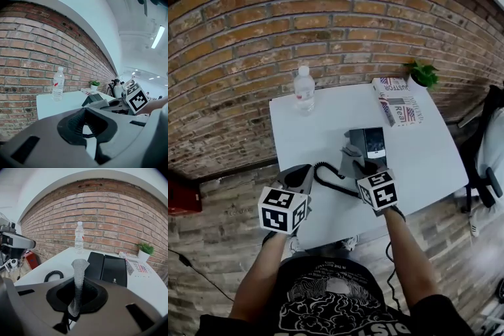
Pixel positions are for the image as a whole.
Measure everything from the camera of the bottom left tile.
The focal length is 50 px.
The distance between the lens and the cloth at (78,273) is 3.2 inches.
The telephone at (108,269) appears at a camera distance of 4.9 inches.
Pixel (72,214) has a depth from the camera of 15.4 inches.
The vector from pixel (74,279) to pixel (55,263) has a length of 8.6 inches.
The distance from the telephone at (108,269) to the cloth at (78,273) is 3.4 inches.
